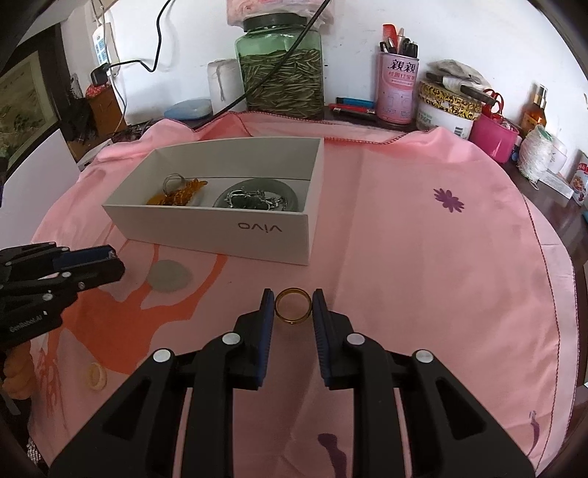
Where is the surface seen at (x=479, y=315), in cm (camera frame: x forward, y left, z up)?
(10.8, -12.8, -5.1)

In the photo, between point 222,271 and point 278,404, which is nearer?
point 278,404

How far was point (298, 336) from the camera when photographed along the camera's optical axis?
4.68 inches

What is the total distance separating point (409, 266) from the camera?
0.459ft

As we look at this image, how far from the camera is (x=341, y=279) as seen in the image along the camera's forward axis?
5.50 inches

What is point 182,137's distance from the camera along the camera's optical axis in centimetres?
27.1

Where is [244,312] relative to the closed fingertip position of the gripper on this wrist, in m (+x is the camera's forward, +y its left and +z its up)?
(0.002, 0.030, -0.007)

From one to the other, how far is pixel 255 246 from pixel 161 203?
110 mm

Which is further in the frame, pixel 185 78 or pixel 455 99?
pixel 185 78

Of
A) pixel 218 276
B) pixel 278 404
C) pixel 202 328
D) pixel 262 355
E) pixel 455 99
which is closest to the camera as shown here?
pixel 262 355

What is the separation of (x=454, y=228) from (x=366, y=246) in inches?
3.44

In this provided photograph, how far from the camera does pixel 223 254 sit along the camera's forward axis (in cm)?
16.0

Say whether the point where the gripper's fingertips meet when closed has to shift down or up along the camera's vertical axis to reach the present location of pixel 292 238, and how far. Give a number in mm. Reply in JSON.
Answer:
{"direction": "up", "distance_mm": 38}

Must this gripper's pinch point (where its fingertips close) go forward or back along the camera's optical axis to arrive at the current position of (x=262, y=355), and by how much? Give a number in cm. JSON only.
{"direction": "back", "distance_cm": 6.1}

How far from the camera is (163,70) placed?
14.16 inches

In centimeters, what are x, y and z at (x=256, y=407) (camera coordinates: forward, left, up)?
(9.4, 1.8, -8.7)

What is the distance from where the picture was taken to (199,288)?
0.144 metres

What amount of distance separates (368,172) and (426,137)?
10.6 cm

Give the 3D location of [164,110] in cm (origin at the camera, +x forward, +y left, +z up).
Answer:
(45.8, 33.8, 34.7)

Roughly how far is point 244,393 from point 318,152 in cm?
16.3

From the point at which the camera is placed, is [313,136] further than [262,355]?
Yes

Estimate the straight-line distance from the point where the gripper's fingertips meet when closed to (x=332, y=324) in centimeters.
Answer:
4.7

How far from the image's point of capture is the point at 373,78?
299 mm

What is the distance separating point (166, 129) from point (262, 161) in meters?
0.197

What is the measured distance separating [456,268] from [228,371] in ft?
0.525

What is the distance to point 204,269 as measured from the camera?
0.505 feet

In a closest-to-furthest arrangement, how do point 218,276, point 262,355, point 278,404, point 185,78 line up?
point 262,355 < point 278,404 < point 218,276 < point 185,78
